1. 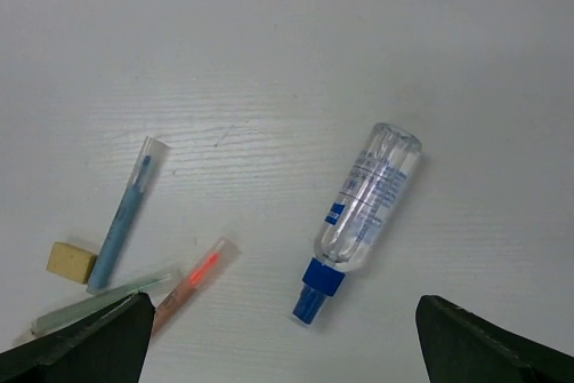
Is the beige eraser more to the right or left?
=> left
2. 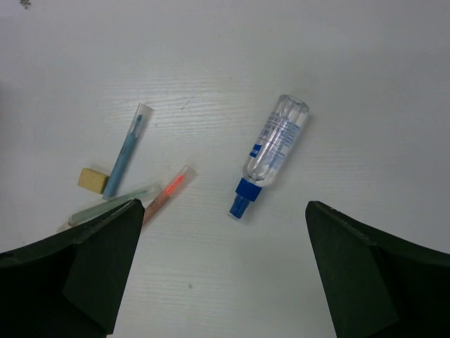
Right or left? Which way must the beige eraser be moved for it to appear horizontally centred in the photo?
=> right
